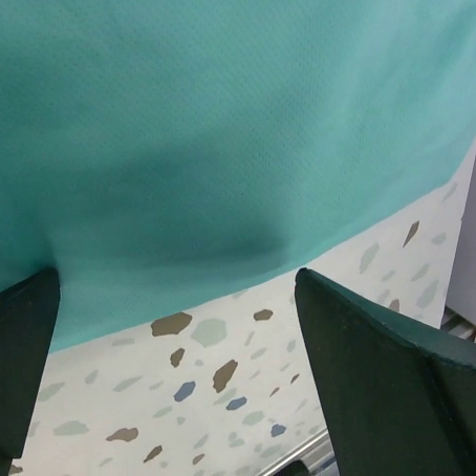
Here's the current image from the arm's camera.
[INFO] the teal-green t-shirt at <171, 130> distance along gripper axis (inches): 1
